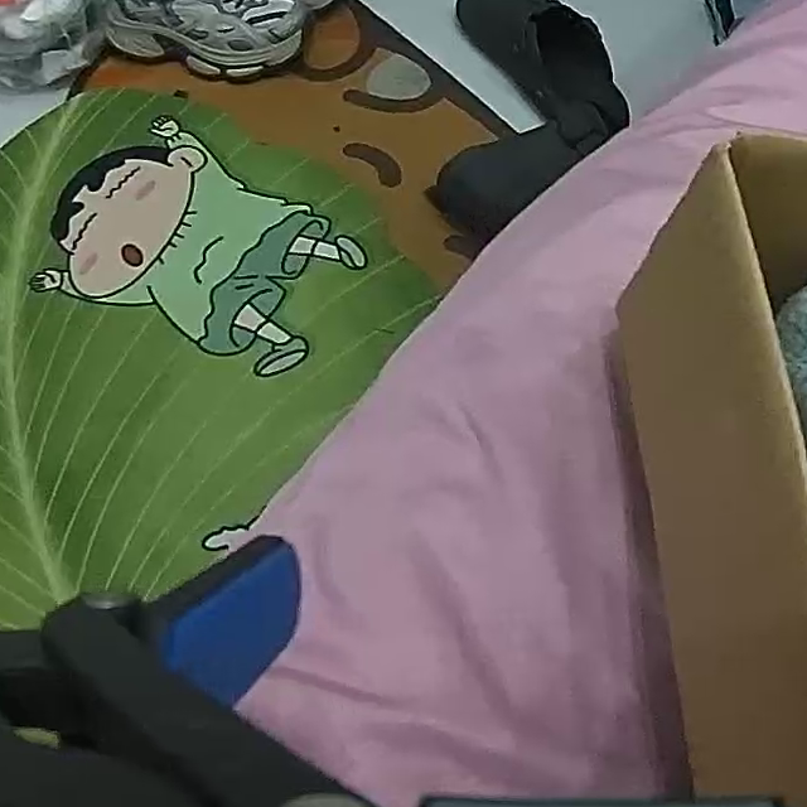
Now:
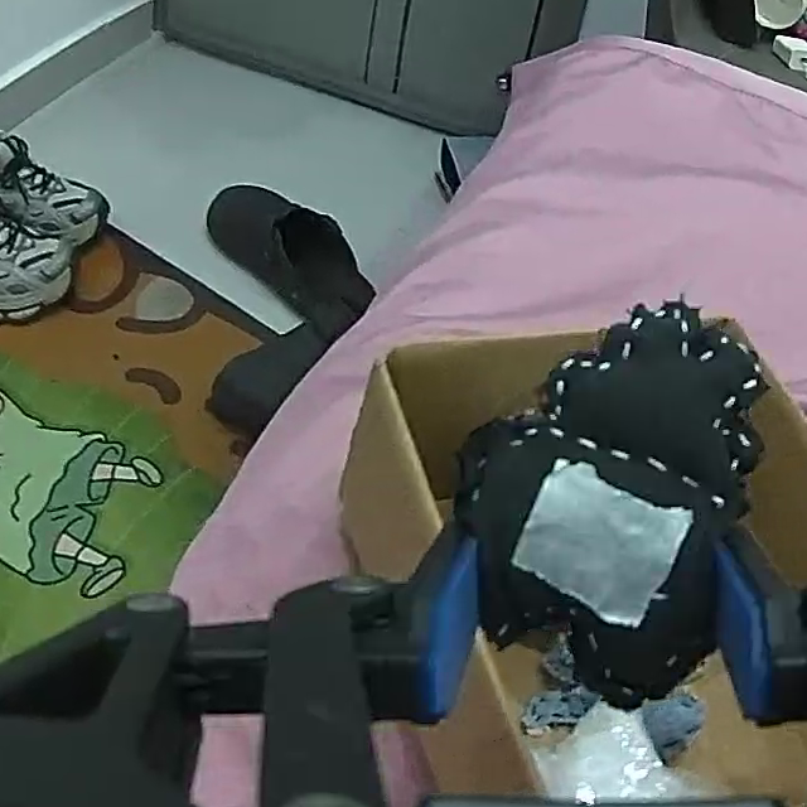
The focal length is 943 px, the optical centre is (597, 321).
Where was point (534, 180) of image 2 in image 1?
out of view
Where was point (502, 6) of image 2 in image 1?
out of view
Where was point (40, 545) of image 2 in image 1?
[219, 313]
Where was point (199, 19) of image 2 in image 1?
out of view
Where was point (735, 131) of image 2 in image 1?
out of view
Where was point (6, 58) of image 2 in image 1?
out of view
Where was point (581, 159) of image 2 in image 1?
out of view
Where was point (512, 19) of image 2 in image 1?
out of view
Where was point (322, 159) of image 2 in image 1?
out of view
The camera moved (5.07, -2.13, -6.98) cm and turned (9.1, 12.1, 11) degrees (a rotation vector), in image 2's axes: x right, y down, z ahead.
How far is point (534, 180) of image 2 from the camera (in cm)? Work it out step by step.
Match in image 1: out of view, so can't triangulate
Depth ≈ 59.0 cm
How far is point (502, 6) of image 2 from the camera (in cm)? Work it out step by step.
Match in image 1: out of view, so can't triangulate
Depth ≈ 135.1 cm
